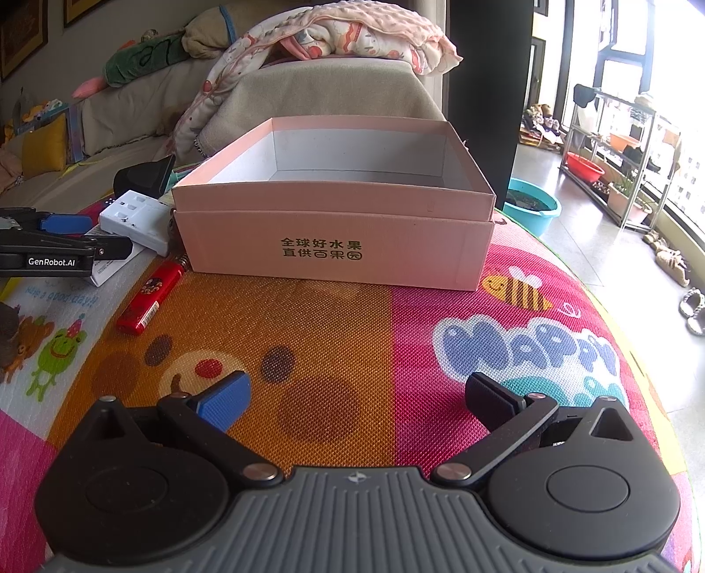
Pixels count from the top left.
- Find the depth of the point at (629, 266).
- Around 1187 millimetres.
- Does this frame include the play mat? (yes/no)
- Yes.
- How far does the camera sit from the point at (348, 103)?
- Around 379 millimetres.
